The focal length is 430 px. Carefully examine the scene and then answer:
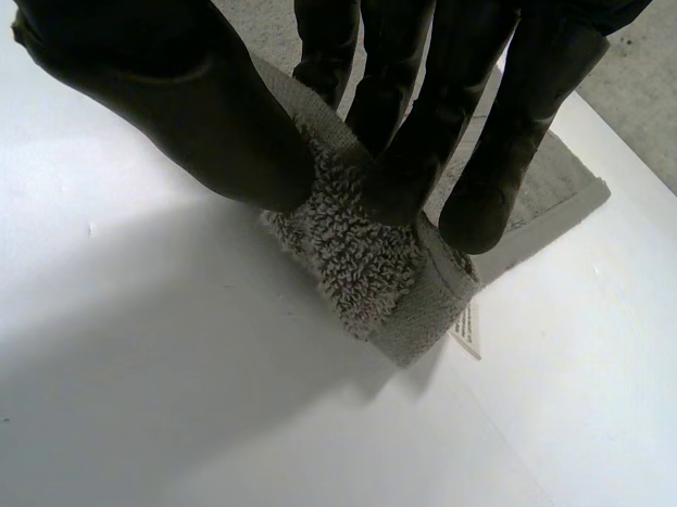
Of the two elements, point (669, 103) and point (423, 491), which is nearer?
point (423, 491)

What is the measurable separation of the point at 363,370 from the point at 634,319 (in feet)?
0.74

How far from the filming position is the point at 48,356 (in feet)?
0.37

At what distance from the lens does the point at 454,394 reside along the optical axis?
17.7 centimetres

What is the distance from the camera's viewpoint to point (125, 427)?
113 mm

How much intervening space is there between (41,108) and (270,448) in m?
0.14

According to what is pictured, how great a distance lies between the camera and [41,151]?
14.2 cm

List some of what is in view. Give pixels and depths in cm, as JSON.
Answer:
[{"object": "small white label", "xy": [467, 329], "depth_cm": 20.2}]

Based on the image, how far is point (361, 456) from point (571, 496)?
0.10 m

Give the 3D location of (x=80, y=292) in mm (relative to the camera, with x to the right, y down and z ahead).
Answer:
(-76, 12, 125)

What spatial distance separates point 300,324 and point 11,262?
90 millimetres

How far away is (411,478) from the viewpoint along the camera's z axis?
0.15 meters

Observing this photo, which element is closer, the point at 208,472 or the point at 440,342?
the point at 208,472

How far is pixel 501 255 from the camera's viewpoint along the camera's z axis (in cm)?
25.1

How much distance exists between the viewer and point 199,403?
4.95 inches

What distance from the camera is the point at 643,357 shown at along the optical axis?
10.51 inches

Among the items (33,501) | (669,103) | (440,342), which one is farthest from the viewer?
(669,103)

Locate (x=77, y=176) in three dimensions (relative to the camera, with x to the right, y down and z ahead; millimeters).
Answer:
(-88, -26, 143)
